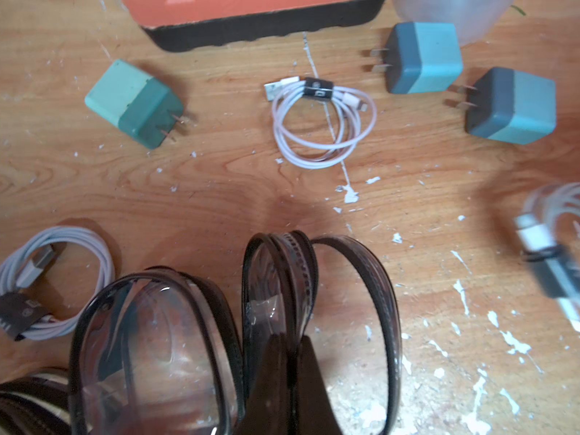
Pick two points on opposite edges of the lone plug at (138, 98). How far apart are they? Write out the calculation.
Actual size: about 4.0 cm
Edges: (118, 128), (154, 77)
Apparent size = sqrt((154 - 118)^2 + (128 - 77)^2) = 62 px
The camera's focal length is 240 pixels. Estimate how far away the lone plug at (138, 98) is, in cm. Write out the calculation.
Depth = focal length * actual size / apparent size = 240 * 4.0 / 62 = 15.5 cm
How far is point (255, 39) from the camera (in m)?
0.20
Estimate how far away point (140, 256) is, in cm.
16.4
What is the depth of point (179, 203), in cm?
17.3
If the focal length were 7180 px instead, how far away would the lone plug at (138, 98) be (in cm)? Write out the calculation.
Depth = focal length * actual size / apparent size = 7180 * 4.0 / 62 = 463.2 cm
